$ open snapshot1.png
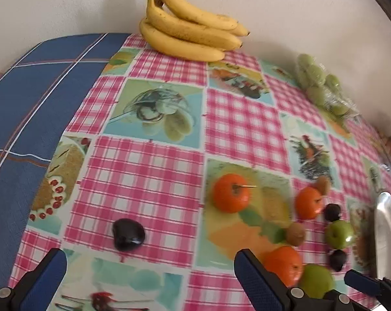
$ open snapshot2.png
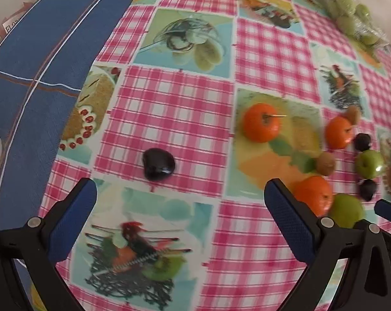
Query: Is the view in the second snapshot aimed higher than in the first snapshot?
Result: No.
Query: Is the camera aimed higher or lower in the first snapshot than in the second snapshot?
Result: Higher.
